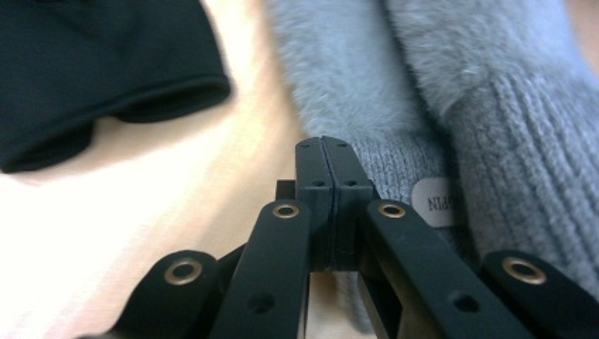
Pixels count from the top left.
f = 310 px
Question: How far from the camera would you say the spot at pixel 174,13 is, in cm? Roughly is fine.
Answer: 12 cm

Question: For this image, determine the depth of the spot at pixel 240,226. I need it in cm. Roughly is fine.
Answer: 12 cm

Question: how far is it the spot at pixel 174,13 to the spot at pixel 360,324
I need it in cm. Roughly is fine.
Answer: 14 cm

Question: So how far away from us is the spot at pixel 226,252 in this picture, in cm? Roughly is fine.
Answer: 11 cm

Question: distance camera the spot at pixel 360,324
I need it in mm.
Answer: 102 mm

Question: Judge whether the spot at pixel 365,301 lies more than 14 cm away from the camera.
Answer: nope

